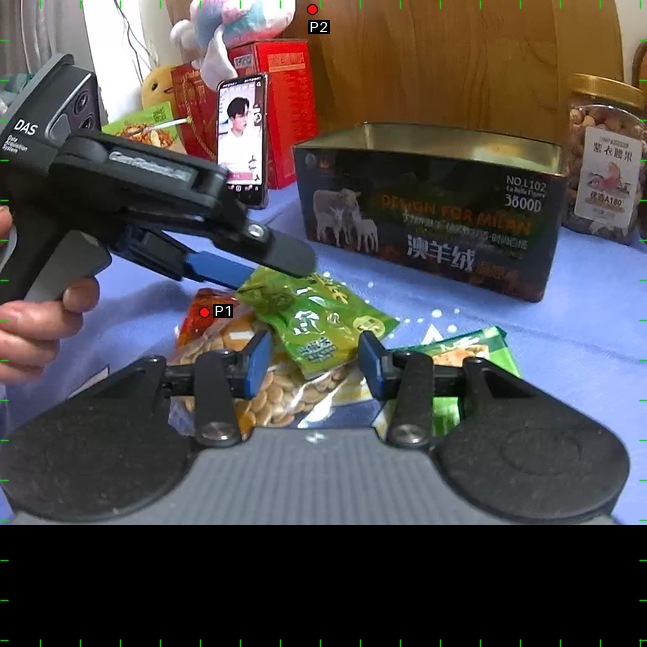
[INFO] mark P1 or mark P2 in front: mark P1
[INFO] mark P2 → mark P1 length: 44.4 centimetres
